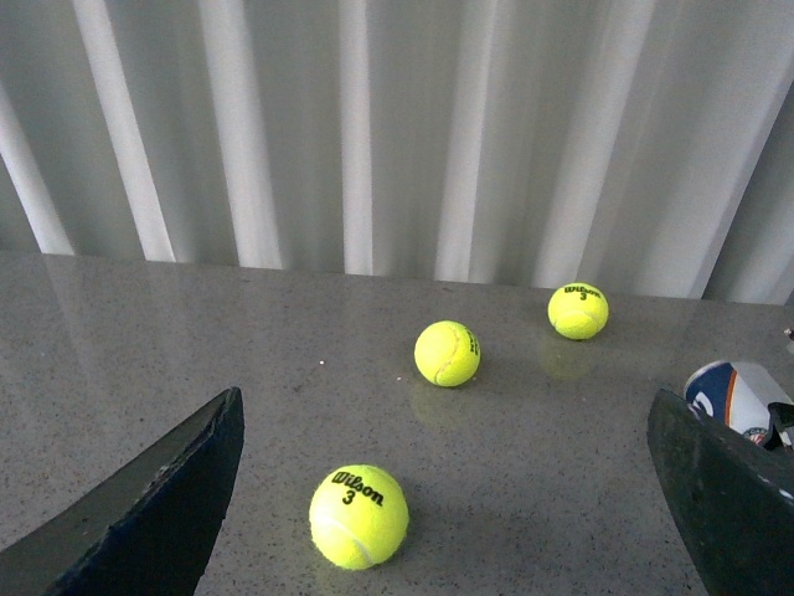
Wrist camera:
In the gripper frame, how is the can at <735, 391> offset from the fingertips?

243 millimetres right, 169 millimetres down, 206 millimetres forward

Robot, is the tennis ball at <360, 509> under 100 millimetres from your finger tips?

no

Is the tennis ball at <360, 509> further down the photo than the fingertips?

yes

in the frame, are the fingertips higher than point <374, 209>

no

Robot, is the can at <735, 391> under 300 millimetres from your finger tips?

no

